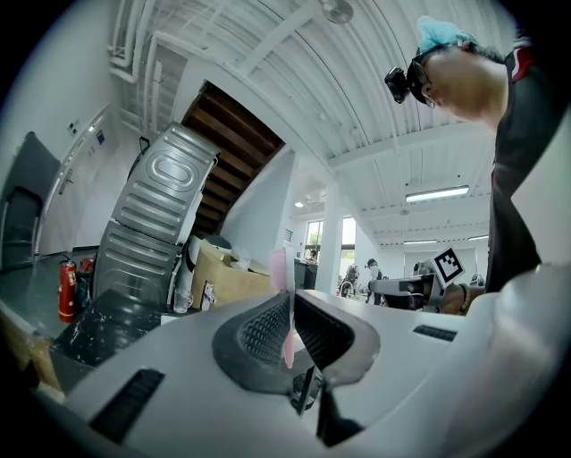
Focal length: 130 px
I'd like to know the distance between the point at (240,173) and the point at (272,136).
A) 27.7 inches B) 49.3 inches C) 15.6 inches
A
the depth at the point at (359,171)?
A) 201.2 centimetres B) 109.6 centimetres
A
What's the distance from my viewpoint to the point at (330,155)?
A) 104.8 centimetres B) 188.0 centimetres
B
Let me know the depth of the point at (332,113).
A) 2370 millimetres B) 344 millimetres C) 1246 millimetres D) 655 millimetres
C
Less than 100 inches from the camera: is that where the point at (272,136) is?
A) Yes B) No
A
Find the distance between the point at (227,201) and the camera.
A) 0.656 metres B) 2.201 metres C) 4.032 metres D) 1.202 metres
B
